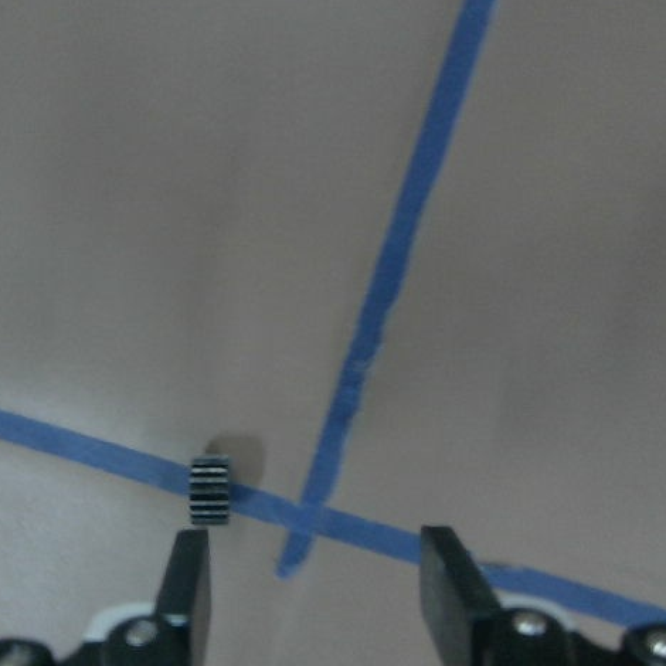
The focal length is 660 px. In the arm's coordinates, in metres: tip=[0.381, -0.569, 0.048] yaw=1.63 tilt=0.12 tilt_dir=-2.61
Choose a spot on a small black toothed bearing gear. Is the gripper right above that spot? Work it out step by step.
Small black toothed bearing gear: pixel (210, 471)
Where the gripper would land: (312, 502)
Gap right in the picture ≈ -0.033 m
Gap up in the picture ≈ 0.011 m
Picture right, in the arm's axes = (cos(yaw), sin(yaw)) = (cos(1.63), sin(1.63)) = (-0.059, 0.998)
Picture up, in the arm's axes = (-sin(yaw), cos(yaw)) = (-0.998, -0.059)
Move = gap right × picture right + gap up × picture up = -0.033 × (-0.059, 0.998) + 0.011 × (-0.998, -0.059) = (-0.009, -0.034) m
Target = tip + move = (0.381, -0.569) + (-0.009, -0.034) = (0.372, -0.603) m
Length of the move = √((-0.009)² + (-0.034)²) = 0.035 m
Lined up (within 0.02 m)? 0.035 ≥ 0.02, so no
